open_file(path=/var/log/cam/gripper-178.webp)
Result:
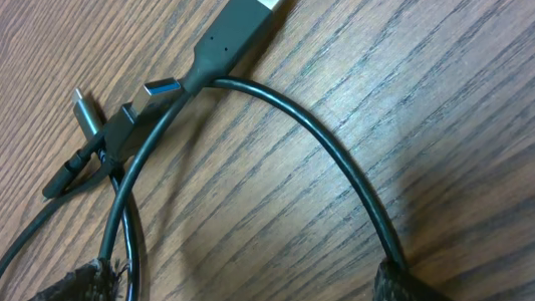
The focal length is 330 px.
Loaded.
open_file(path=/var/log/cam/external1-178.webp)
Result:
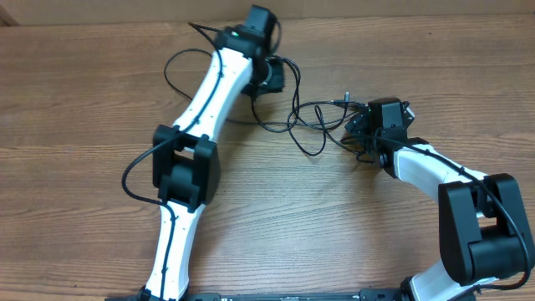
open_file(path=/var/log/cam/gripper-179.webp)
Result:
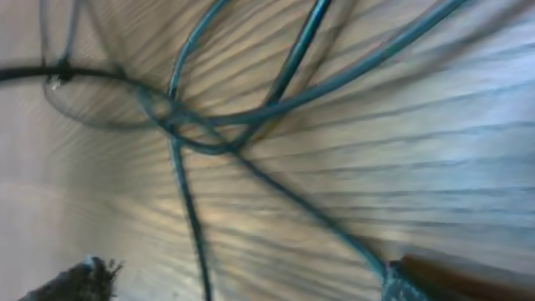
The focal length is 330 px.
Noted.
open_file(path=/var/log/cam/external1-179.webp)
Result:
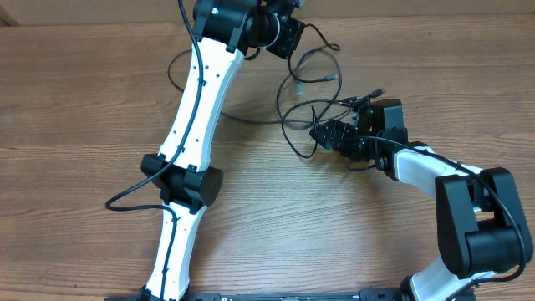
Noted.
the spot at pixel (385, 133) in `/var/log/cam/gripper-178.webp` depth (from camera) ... 101 millimetres
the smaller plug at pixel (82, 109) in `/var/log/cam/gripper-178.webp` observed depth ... 144 millimetres
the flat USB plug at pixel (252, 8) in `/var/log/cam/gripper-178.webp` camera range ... 107 millimetres
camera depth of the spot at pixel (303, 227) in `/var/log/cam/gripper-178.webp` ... 110 millimetres
